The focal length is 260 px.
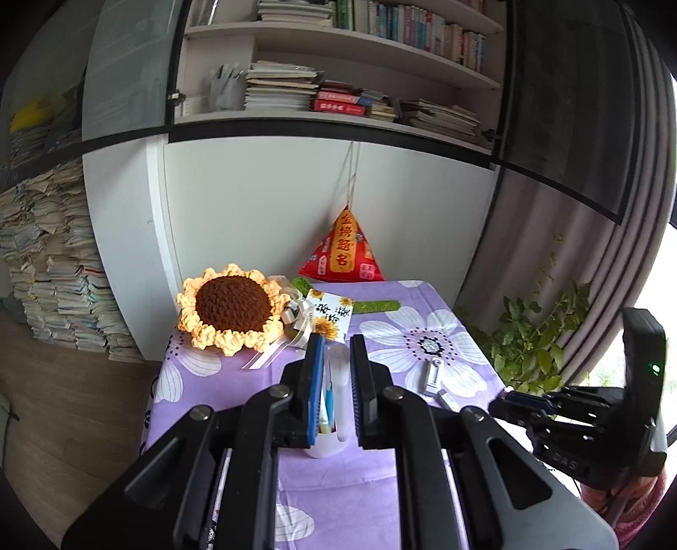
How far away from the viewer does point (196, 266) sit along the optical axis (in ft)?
2.315

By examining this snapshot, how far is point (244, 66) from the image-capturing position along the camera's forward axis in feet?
1.630

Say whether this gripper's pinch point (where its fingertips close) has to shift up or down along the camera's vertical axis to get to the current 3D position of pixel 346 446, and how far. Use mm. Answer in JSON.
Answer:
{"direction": "down", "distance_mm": 189}

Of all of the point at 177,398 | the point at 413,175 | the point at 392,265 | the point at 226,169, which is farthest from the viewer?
the point at 392,265

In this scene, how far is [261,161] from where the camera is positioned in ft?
1.953

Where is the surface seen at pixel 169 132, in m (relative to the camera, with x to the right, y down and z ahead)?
(-0.442, -0.373, 0.489)

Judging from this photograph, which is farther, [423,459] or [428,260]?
[428,260]

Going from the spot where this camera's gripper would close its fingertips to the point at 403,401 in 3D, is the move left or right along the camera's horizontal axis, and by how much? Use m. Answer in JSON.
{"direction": "right", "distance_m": 0.020}

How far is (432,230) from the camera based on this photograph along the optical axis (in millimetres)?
839

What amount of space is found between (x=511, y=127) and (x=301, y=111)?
720 millimetres

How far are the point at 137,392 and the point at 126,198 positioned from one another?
75.0cm

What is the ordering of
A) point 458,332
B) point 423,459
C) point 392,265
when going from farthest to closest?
point 392,265, point 458,332, point 423,459

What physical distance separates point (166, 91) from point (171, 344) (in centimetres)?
59.7

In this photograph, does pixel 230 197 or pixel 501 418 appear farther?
pixel 230 197

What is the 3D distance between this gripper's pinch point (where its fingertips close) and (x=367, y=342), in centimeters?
34.3

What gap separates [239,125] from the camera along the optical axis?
21.35 inches

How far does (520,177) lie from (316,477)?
1.029m

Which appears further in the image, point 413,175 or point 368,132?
point 413,175

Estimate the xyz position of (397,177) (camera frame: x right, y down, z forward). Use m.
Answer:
(0.167, -0.290, 0.706)

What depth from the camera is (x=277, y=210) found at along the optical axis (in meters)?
0.681

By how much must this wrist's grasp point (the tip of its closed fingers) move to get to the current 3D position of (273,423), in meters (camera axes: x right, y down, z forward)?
(-0.020, 0.009, -0.064)

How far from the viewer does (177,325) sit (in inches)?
15.75

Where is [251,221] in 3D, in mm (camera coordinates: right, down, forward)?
(-243, -153, 678)

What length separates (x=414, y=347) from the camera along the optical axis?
46.1 cm

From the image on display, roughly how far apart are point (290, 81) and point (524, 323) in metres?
0.916

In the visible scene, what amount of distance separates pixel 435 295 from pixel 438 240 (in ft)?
1.086

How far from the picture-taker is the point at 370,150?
0.646 m
